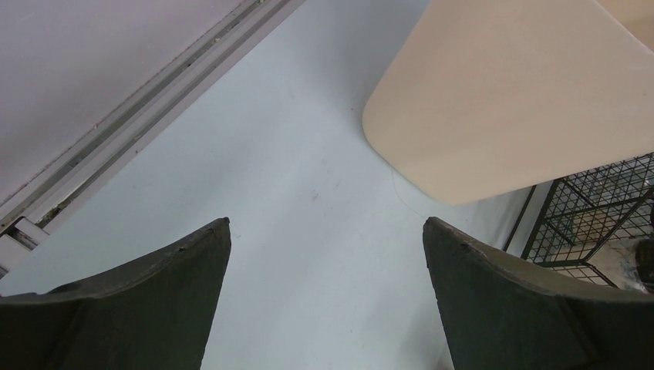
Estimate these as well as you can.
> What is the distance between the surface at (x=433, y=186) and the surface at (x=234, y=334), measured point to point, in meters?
0.264 m
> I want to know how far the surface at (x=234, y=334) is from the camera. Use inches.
12.3 in
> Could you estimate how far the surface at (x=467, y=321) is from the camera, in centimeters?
10.3 cm
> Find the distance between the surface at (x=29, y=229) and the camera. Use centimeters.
30.0 cm
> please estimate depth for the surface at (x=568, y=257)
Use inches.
13.7 in
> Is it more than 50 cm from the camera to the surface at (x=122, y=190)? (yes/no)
no
